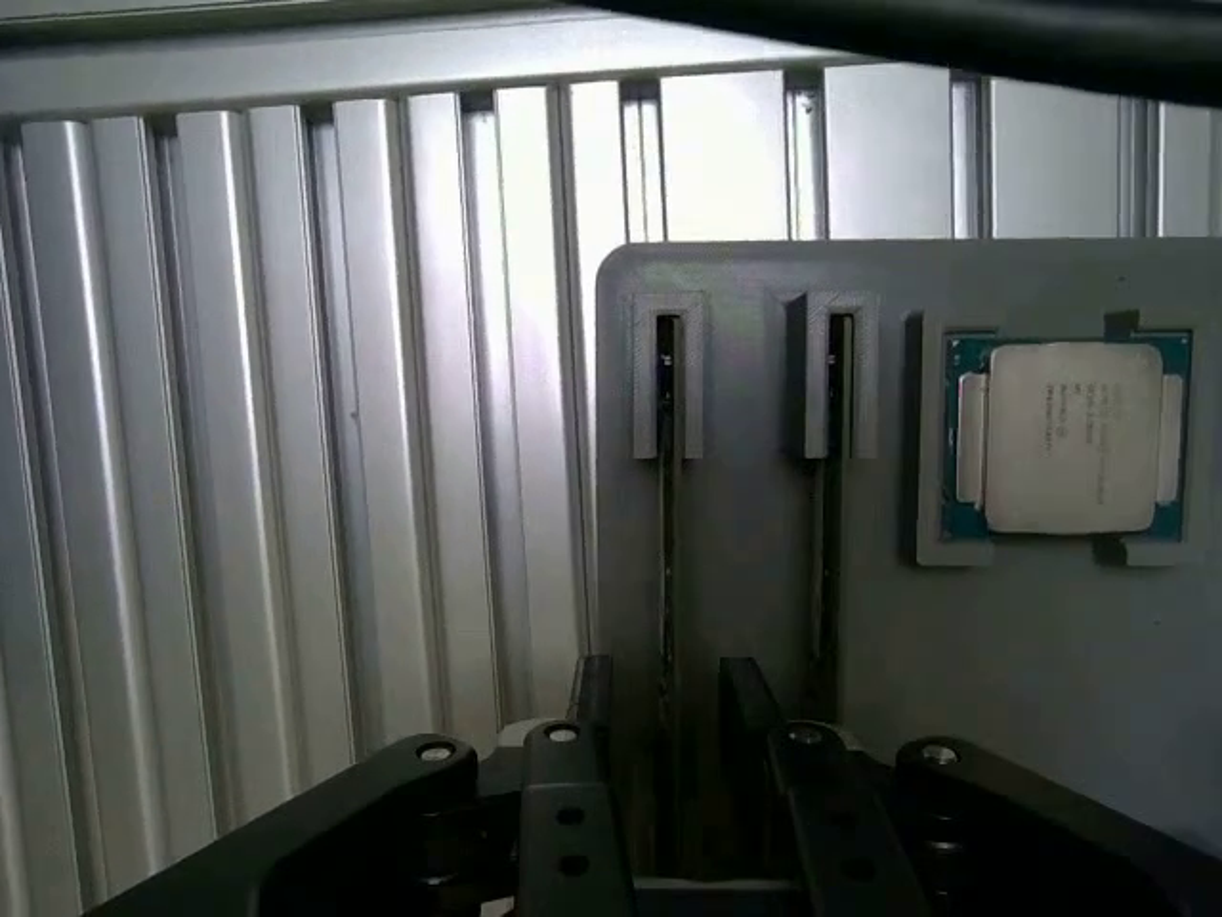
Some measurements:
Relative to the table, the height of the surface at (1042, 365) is 1 inch.
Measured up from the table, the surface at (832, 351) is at 1 inch.
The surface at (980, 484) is 1 inch above the table.
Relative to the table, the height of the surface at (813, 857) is 5 inches.
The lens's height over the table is 8 inches.
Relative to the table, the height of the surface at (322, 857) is 4 inches.
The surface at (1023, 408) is 1 inch above the table.
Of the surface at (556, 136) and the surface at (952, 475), the surface at (952, 475) is higher.
